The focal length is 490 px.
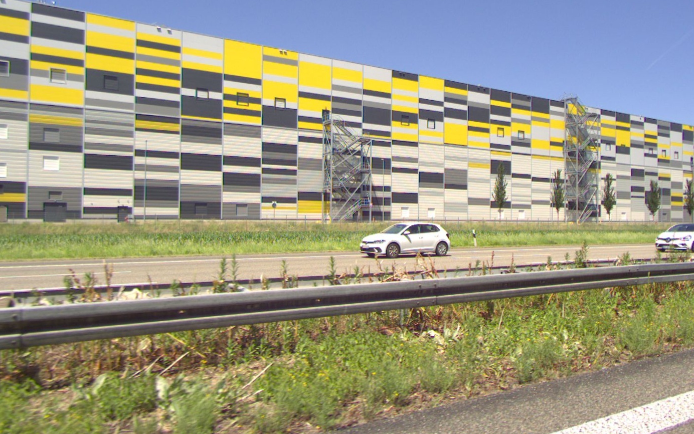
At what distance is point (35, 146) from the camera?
65143 millimetres

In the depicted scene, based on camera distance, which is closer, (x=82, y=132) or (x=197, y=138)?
(x=82, y=132)

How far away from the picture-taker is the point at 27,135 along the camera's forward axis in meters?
64.8

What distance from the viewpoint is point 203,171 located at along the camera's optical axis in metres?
75.9

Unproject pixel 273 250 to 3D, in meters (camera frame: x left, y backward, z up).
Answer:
(3.50, -23.39, -1.50)

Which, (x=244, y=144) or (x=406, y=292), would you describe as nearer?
(x=406, y=292)

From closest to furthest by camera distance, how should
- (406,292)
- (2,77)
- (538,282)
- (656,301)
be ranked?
(406,292)
(538,282)
(656,301)
(2,77)

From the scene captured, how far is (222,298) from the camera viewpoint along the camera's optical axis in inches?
176

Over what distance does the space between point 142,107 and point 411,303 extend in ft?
245

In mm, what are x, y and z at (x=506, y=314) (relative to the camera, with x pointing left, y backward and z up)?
(-2032, -6269, -1191)

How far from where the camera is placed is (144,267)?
47.7 ft

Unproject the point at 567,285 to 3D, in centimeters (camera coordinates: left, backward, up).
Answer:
(-308, -687, -91)

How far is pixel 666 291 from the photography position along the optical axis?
8032 millimetres

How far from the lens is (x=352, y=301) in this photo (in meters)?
5.15

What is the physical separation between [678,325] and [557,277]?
4.87 ft

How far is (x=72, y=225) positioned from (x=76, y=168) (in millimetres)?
21838

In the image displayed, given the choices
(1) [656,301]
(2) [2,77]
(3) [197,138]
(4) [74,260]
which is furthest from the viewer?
(3) [197,138]

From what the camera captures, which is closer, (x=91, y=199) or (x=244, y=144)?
(x=91, y=199)

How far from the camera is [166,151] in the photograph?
240 feet

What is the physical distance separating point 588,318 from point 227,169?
75.6 metres

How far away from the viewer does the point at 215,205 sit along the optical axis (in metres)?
76.9

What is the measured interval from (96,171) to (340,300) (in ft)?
239

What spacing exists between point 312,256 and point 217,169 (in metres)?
61.1
